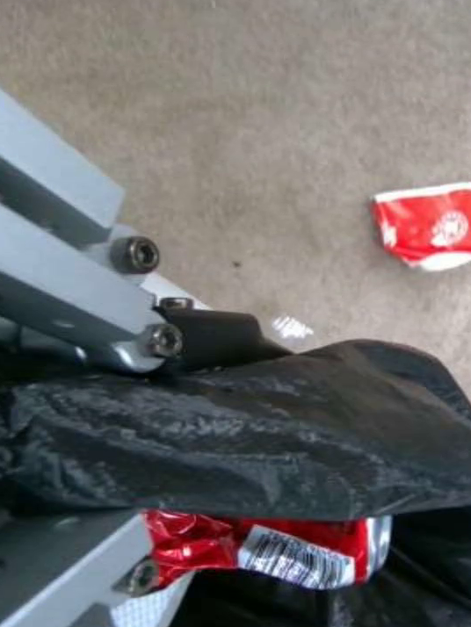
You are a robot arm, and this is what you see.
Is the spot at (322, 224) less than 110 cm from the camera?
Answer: yes
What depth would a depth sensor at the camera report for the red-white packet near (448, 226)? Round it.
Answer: Roughly 51 cm.
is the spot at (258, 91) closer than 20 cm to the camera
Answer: no
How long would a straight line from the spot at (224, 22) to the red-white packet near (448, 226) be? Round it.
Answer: Roughly 28 cm in a straight line.
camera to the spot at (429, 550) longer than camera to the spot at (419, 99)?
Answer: no
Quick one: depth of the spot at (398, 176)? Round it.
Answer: About 49 cm from the camera.
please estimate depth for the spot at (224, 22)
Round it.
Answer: It's 37 cm away.
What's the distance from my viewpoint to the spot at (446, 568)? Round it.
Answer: The depth is 15 cm.
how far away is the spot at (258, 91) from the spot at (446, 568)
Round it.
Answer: It comes to 39 cm.
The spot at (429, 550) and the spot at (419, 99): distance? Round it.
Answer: About 45 cm.
